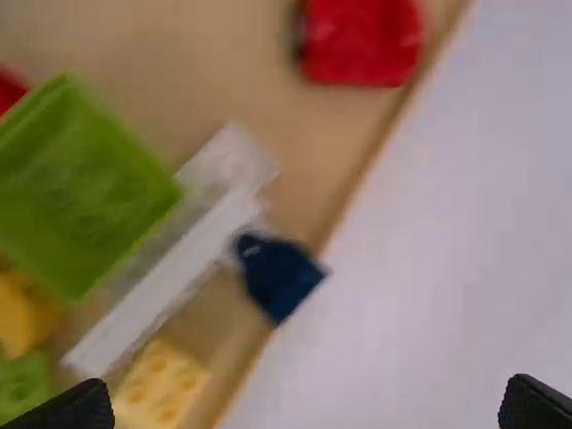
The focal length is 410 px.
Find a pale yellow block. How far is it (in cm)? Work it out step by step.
Pixel: (161, 390)
Opposite edges: (129, 368), (189, 410)
Span in pixels = √((189 − 129)² + (410 − 368)²) = 73 px
Actual span ≈ 3.3 cm
Depth = focal length × actual span ÷ span in pixels = 410 × 3.3 ÷ 73 = 18.5 cm
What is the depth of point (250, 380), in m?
0.22
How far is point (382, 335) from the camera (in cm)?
22.8
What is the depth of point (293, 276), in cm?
16.9
